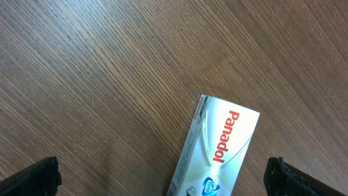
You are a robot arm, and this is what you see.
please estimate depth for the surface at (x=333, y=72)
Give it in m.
0.243

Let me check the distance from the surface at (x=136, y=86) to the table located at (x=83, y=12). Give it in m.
0.078

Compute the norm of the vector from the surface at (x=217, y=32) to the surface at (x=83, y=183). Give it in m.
0.190

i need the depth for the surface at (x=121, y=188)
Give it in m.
0.202

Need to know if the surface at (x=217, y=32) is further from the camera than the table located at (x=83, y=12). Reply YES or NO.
YES

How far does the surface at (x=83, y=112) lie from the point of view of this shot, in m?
0.187

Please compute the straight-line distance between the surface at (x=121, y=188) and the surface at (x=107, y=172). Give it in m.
0.021

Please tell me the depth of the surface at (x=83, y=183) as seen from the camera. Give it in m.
0.194

